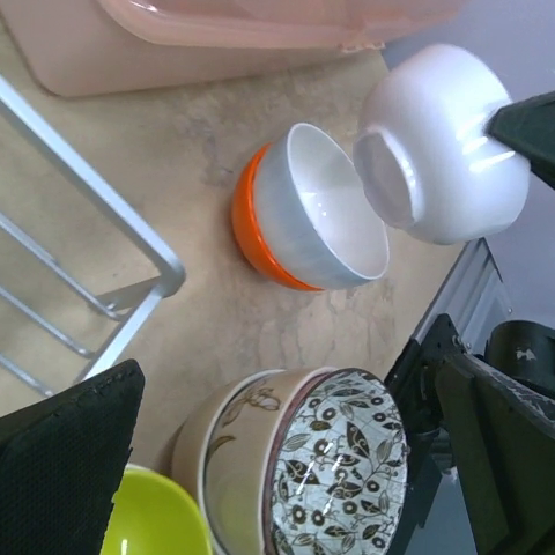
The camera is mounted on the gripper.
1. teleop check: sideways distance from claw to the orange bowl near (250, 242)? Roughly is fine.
Left 42 mm.
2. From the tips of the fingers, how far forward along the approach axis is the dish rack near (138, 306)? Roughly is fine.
68 mm.
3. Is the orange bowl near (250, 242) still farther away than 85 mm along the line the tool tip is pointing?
Yes.
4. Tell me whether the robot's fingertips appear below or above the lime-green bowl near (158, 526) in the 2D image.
Above.
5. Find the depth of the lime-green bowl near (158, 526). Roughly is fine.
241 mm.
